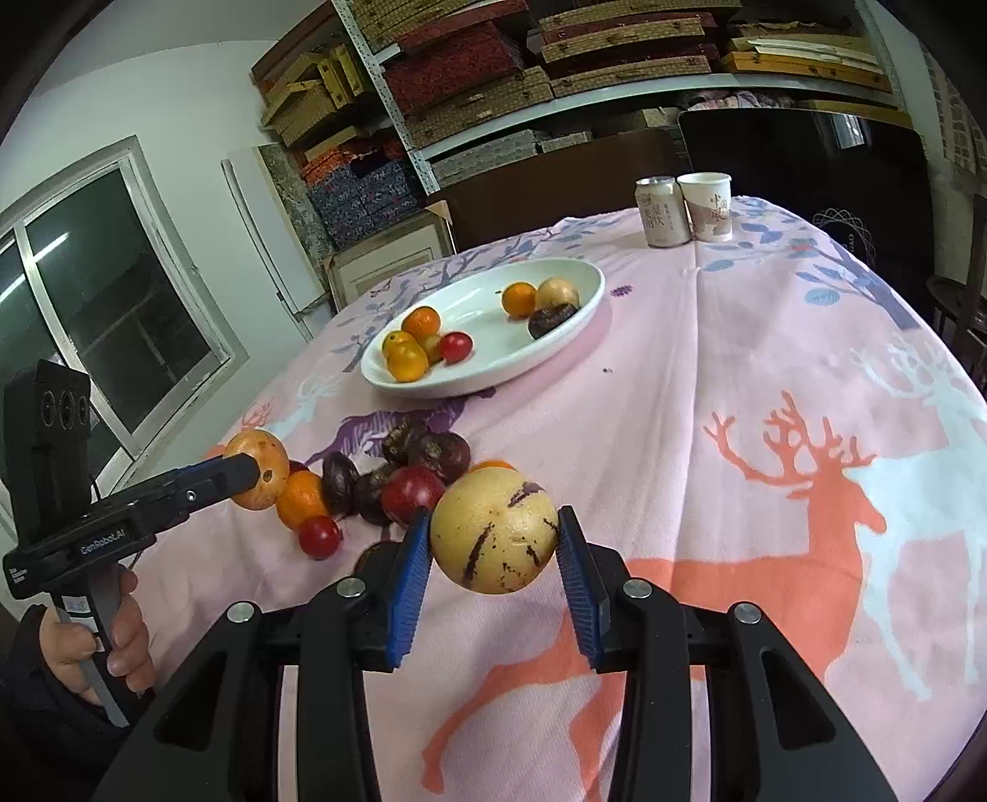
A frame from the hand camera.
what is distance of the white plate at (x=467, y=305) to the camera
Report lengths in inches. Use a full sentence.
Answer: From the lens, the white plate at (x=467, y=305) is about 17.9 in away.
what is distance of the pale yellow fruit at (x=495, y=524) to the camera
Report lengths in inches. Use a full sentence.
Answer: From the lens, the pale yellow fruit at (x=495, y=524) is about 4.1 in away.
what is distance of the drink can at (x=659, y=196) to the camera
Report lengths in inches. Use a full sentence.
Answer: From the lens, the drink can at (x=659, y=196) is about 14.9 in away.
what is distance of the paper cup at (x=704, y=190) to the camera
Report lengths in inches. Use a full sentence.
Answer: From the lens, the paper cup at (x=704, y=190) is about 13.4 in away.
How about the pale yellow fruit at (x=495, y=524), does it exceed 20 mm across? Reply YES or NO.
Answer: YES
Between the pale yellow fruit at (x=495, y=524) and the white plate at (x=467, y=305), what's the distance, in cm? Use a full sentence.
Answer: The segment joining the pale yellow fruit at (x=495, y=524) and the white plate at (x=467, y=305) has a length of 39.3 cm.
